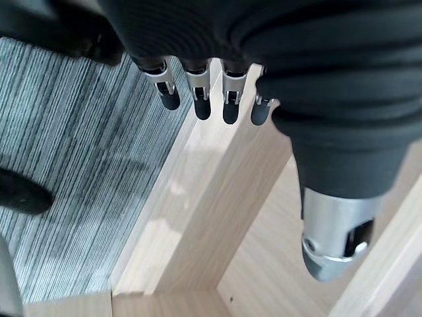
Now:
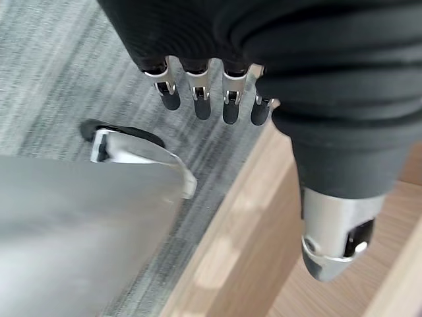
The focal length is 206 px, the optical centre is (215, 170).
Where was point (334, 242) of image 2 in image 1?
on the gripper
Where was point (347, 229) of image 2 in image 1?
on the gripper
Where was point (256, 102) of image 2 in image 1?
on the gripper
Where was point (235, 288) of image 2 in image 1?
[209, 213]
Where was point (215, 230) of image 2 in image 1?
[180, 144]
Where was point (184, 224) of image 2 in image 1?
[139, 139]
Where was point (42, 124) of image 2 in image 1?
out of view
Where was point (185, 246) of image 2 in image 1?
[144, 167]
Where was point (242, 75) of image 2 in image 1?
on the gripper
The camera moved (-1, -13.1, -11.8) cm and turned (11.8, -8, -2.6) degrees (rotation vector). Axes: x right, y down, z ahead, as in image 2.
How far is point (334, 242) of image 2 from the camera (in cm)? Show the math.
In image 1: it moves with the camera, so can't triangulate
Estimated depth ≈ 6.2 cm
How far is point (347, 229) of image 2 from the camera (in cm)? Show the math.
In image 1: it moves with the camera, so can't triangulate
Estimated depth ≈ 5.9 cm
